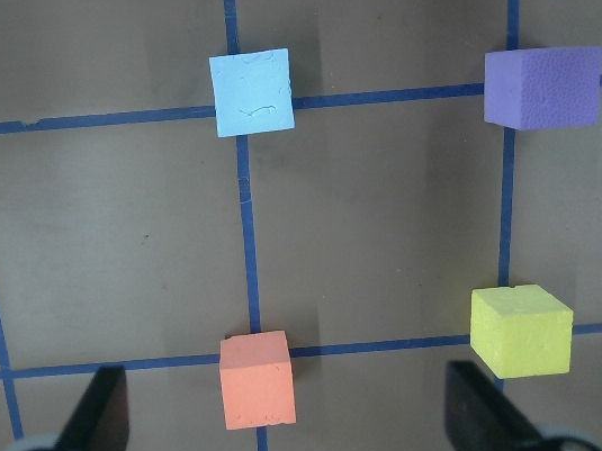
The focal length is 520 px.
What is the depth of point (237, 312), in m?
0.498
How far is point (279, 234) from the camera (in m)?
0.481
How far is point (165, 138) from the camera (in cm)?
46.1
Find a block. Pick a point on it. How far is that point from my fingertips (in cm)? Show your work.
Where the fingertips would meet: pixel (282, 375), depth ~ 16.0 cm
Block: pixel (520, 332), depth ~ 44.2 cm
Forward = object depth - fingertip depth = 44.2 - 16.0 = 28.2 cm
Right of the fingertips ~ 22.2 cm
Down from the fingertips ~ 6.6 cm
Distance = sqrt(forward**2 + right**2 + down**2) = sqrt(28.2**2 + 22.2**2 + 6.6**2) = 36.5 cm
